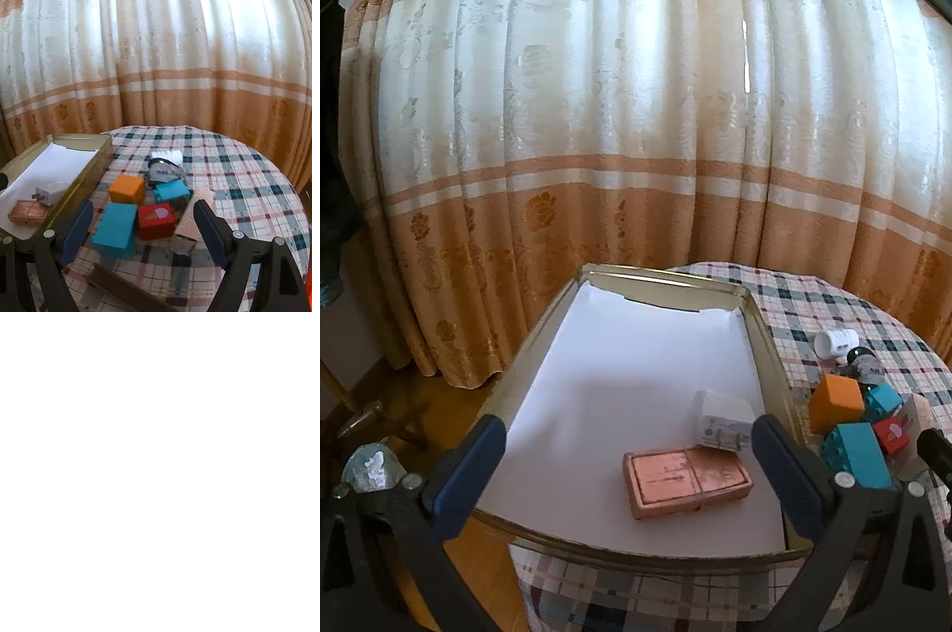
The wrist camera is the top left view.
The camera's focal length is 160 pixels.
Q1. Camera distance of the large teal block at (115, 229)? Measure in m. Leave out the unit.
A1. 0.162

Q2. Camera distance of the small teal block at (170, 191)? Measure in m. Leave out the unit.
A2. 0.207

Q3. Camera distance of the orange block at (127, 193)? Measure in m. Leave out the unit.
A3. 0.202

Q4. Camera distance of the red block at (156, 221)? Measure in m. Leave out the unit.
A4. 0.167

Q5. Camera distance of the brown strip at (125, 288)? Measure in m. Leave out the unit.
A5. 0.112

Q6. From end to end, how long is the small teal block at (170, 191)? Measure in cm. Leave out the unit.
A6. 4.6

